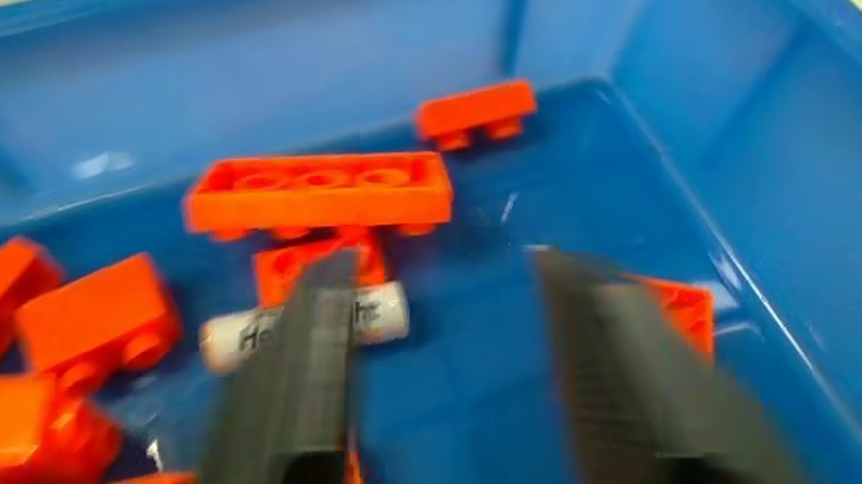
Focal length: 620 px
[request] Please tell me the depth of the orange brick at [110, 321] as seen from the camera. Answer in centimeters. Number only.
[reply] 14.7
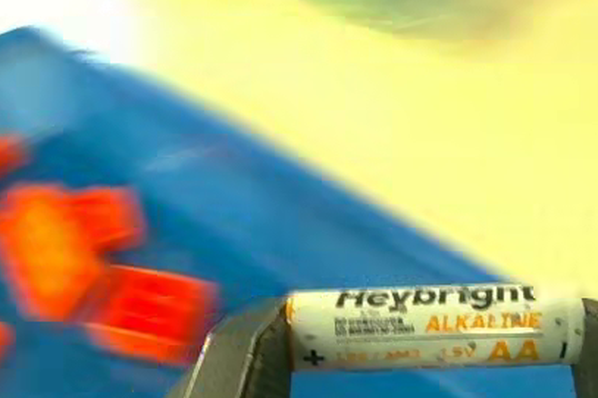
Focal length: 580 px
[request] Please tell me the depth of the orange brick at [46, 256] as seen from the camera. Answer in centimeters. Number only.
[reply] 22.4
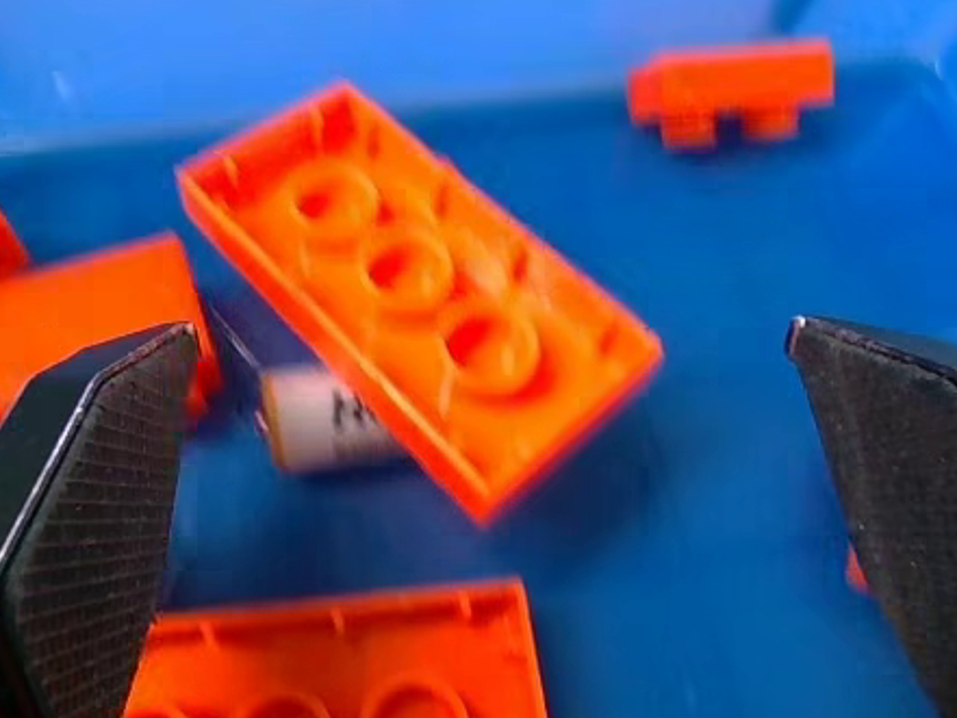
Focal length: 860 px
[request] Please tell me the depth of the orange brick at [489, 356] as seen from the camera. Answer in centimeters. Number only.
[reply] 11.5
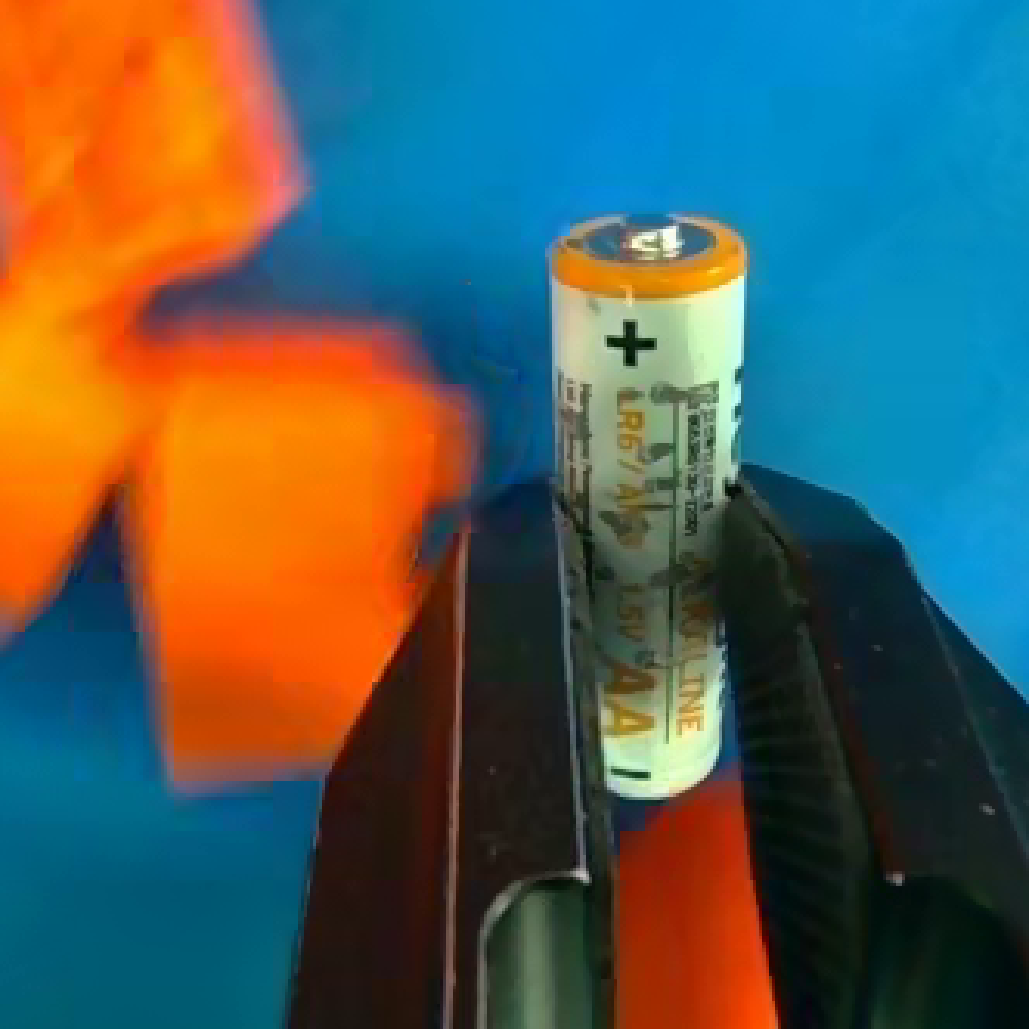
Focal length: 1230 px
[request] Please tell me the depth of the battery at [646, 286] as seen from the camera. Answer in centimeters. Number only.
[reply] 8.4
